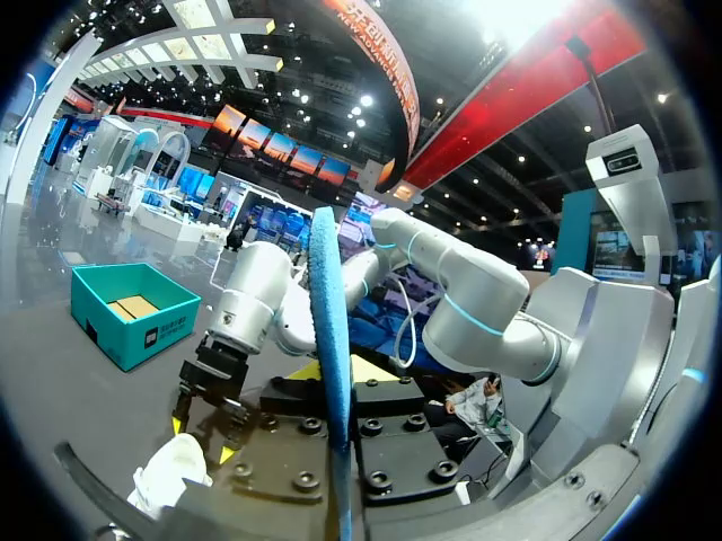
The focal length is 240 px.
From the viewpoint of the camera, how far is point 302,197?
22.119ft

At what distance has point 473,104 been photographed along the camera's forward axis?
276.0 cm

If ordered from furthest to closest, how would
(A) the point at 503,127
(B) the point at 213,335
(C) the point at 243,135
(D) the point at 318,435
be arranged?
(C) the point at 243,135, (A) the point at 503,127, (B) the point at 213,335, (D) the point at 318,435

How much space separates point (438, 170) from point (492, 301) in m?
5.649

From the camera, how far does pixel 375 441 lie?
0.201 ft

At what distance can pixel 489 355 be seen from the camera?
1.023 feet

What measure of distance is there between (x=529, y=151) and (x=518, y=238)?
3656mm

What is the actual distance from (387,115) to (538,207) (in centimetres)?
453.7

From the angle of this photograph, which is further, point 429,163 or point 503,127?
point 429,163

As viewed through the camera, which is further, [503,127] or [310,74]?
[310,74]

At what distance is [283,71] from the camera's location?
3.818m

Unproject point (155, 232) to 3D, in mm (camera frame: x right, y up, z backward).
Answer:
(-4173, 780, -3714)

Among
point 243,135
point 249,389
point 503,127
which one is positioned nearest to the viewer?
point 249,389

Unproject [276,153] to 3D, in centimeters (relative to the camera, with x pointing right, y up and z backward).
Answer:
(-228.1, 347.9, -632.2)

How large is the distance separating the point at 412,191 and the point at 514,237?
371.1 cm

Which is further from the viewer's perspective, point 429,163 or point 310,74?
point 429,163

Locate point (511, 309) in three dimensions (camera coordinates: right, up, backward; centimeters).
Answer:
(23.5, -5.9, -29.5)

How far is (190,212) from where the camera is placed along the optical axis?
4893 millimetres

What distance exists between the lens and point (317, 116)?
5386 mm

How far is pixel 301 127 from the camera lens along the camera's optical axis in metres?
6.114

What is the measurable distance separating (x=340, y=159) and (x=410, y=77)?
4137 millimetres

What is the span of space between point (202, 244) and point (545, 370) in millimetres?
6414

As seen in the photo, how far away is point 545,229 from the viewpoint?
5218 mm
